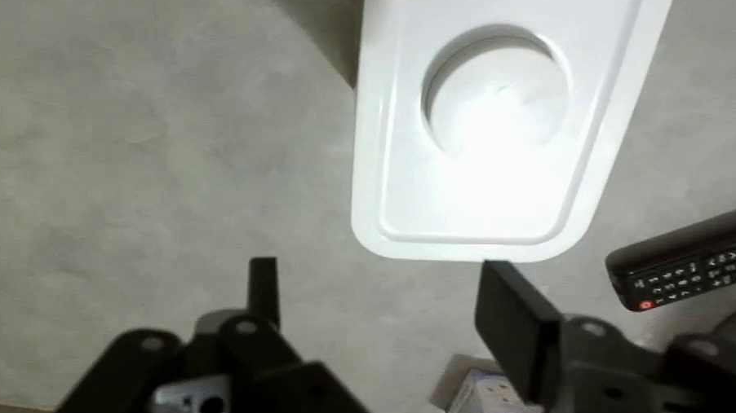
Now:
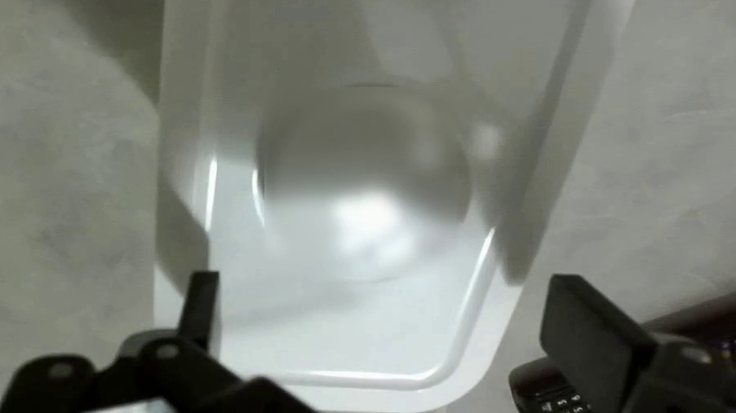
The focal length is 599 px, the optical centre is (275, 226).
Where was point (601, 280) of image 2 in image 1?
[694, 171]
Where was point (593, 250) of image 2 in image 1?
[685, 144]
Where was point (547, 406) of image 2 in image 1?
[640, 283]
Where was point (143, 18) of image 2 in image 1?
out of view
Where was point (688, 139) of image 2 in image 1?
out of view
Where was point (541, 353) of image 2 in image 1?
[636, 239]
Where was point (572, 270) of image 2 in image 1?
[663, 163]
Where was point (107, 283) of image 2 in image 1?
[262, 187]
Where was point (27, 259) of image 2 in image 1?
[202, 170]
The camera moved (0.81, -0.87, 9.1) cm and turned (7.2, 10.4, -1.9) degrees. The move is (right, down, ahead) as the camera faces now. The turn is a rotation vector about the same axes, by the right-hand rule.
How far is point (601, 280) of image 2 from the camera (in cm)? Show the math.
Match in image 1: (694, 171)
Lens distortion: small
With the camera's turn undone = (694, 171) rotated by (-7.2, -10.4, 1.9) degrees = (548, 259)
Shift in x = 548 - 601 = -53 px
Pixels from centre = 548 - 275 = 273 px
Depth = (focal length · move right - pixels from centre · move ahead) / shift = (599 · 0.81 - 273 · 9.1) / (-53) = (485.19 - 2484.3) / (-53) = -1999.11 / (-53) = 37.7 cm
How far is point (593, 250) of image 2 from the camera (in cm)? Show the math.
Match in image 1: (685, 144)
Lens distortion: small
With the camera's turn undone = (685, 144) rotated by (-7.2, -10.4, 1.9) degrees = (540, 235)
Shift in x = 540 - 593 = -53 px
Pixels from centre = 540 - 275 = 265 px
Depth = (focal length · move right - pixels from centre · move ahead) / shift = (599 · 0.81 - 265 · 9.1) / (-53) = (485.19 - 2411.5) / (-53) = -1926.31 / (-53) = 36.3 cm
